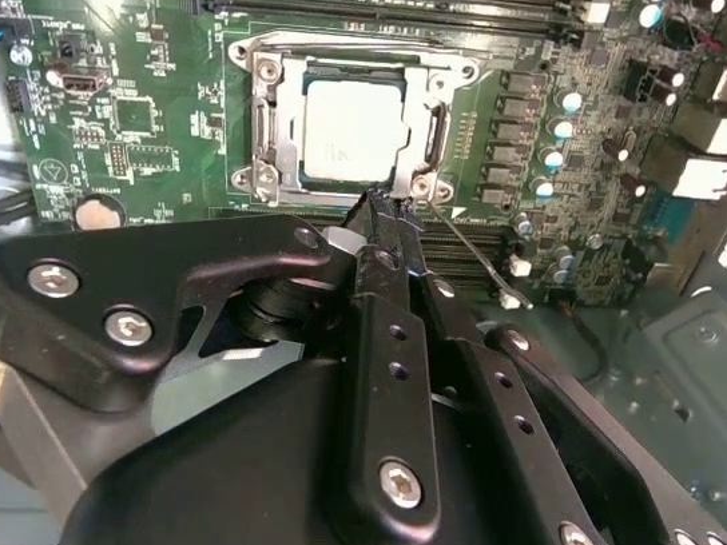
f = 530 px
1. Tell me how far into the scene the thin metal lever rod located at (489,269) sits, measured from the camera. I need it in m.
Approx. 0.263 m.
2. What depth would a depth sensor at the camera report for the cpu cover located at (270,122), in m?
Approx. 0.219 m.
3. What's the straight distance from the thin metal lever rod located at (489,269) over to the cpu cover located at (270,122), in m?
Approx. 0.126 m.
4. what's the real distance point (42,287) to point (532,355)
I need it in m.
Approx. 0.093 m.
5. the depth at point (42,287), in m?
Approx. 0.067 m.
6. How far does point (698,230) lie from the point of view of this shot, in m?
Approx. 0.245 m.
7. Depth reading at point (316,333), in m?
Approx. 0.112 m.
8. Any idea how far point (451,269) is from point (698,230), in m?
Approx. 0.113 m.
